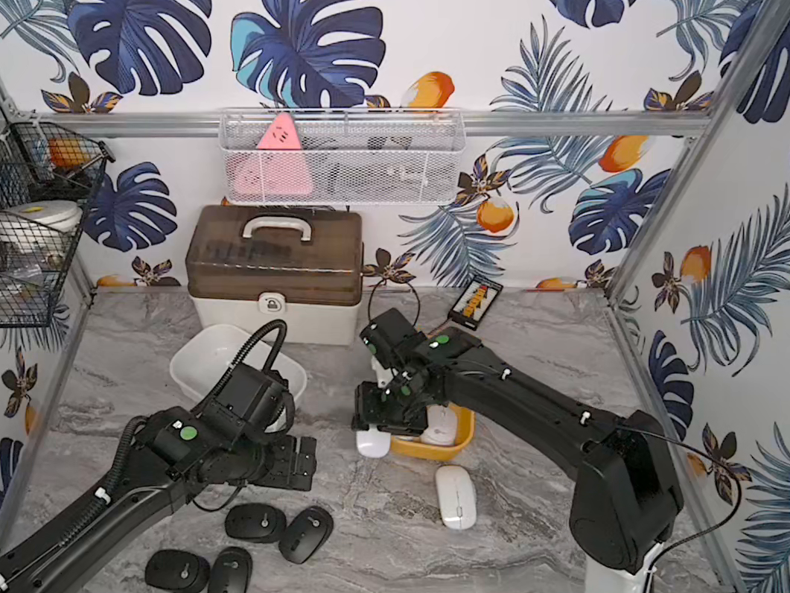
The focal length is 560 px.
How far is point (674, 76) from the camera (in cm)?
90.3
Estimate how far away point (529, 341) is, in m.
1.158
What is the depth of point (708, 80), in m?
0.904
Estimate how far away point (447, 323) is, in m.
1.173
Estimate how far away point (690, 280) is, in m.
1.027
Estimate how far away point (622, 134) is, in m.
0.980
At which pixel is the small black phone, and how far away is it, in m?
(476, 300), 1.199 m
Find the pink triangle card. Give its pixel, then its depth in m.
(277, 168), 0.885 m
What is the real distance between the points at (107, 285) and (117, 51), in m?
0.533
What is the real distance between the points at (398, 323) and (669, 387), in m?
0.703
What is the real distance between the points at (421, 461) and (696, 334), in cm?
55.3
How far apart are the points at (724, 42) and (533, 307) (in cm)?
54.3
